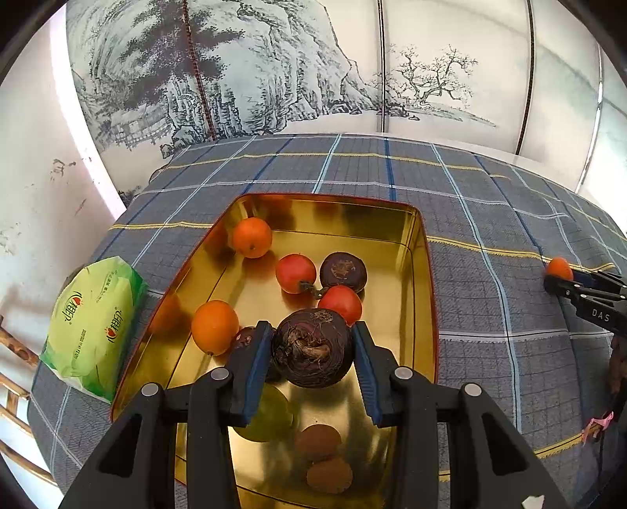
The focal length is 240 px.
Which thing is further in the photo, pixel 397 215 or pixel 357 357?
pixel 397 215

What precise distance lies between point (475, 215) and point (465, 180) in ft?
0.346

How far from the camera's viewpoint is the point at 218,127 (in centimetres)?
58.2

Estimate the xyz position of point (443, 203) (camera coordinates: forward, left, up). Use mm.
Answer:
(282, -176, 83)

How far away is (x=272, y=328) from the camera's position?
11.1cm

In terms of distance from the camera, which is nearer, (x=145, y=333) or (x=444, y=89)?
(x=145, y=333)

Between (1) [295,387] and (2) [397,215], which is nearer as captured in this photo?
(1) [295,387]

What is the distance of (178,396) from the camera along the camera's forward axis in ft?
0.214

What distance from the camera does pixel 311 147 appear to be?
437 millimetres

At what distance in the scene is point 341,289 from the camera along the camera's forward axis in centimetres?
16.6

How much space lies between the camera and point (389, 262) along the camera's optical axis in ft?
0.722

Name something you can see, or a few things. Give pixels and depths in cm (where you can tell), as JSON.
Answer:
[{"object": "table", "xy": [489, 219], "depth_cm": 25.6}, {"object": "gold tin", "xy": [424, 282], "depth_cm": 15.7}, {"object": "packet", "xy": [91, 325]}, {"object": "dark fruit", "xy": [313, 348], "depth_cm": 10.0}]

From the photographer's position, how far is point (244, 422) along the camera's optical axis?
6.1cm

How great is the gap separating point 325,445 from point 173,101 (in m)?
0.805

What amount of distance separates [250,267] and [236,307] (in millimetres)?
45

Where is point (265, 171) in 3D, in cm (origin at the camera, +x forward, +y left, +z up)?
(37.5, 7.8, 15.7)

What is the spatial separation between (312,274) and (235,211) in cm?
10.2

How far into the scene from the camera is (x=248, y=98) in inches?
20.72
